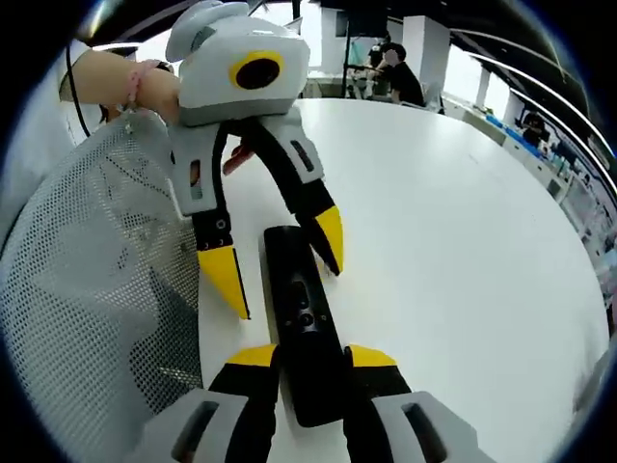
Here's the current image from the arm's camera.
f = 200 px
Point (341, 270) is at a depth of 15.6 centimetres.
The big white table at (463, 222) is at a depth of 20.7 centimetres.
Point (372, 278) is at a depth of 16.2 centimetres.
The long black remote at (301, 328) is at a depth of 11.9 centimetres.
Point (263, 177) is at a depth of 25.3 centimetres.
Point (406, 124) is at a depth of 43.8 centimetres.
